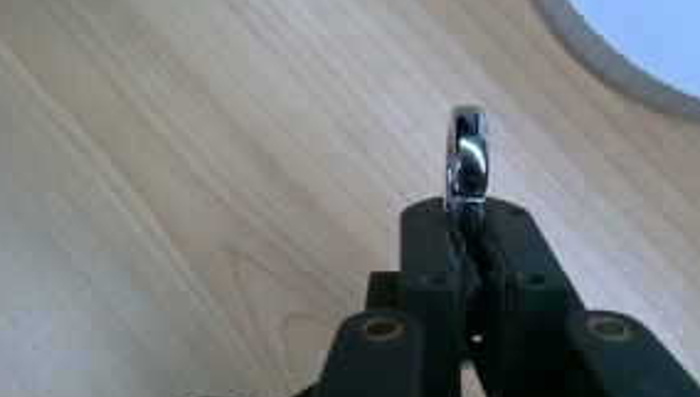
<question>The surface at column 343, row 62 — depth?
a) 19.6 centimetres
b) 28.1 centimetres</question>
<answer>a</answer>
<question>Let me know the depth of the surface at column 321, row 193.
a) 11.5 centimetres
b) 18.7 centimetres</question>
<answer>b</answer>
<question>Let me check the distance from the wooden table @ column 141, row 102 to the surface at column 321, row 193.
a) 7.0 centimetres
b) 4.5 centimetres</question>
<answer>a</answer>
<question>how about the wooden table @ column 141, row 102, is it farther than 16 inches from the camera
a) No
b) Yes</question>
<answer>a</answer>
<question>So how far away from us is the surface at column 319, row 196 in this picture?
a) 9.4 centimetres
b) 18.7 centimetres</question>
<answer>b</answer>
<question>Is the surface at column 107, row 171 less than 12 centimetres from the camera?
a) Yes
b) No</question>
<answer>b</answer>
